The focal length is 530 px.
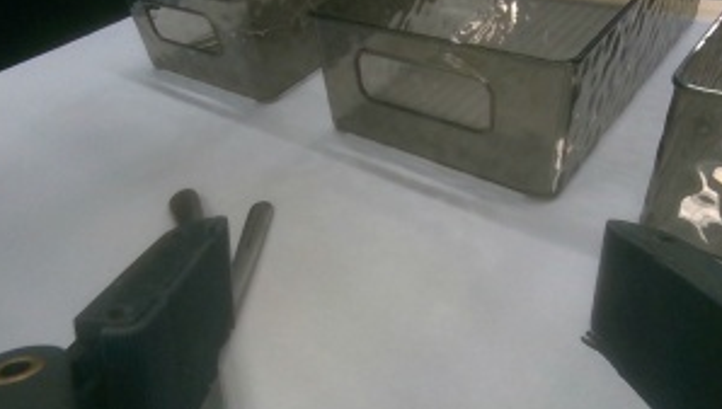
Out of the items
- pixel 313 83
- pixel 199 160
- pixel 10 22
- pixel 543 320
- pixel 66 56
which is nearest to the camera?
pixel 543 320

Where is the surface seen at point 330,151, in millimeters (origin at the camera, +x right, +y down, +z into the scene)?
(-19, -33, 325)

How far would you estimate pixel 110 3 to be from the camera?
2.146 feet

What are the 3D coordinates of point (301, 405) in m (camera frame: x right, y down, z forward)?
(-0.023, 0.077, 0.199)

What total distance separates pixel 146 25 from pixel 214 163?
0.165 metres

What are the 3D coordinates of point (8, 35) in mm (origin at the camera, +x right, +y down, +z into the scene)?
(-386, -186, 579)

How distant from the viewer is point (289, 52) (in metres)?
0.375

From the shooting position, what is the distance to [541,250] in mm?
242

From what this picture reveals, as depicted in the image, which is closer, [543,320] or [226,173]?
[543,320]

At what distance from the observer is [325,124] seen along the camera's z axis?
0.348 m

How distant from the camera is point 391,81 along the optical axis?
286 mm

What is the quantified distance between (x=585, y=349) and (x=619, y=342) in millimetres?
120

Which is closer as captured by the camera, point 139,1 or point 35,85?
point 139,1

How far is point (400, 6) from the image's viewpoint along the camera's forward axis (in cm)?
35.8

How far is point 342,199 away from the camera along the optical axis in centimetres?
28.8

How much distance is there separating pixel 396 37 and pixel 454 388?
16.6 cm

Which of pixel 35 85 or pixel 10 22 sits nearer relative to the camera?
pixel 35 85

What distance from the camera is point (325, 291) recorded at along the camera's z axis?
0.240 m

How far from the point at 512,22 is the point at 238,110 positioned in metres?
0.229

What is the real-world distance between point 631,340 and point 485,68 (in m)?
0.171

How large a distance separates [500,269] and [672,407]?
0.515 feet

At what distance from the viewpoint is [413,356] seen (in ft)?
0.684

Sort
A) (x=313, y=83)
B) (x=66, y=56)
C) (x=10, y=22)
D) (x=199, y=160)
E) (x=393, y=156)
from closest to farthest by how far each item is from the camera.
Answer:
(x=393, y=156) < (x=199, y=160) < (x=313, y=83) < (x=66, y=56) < (x=10, y=22)
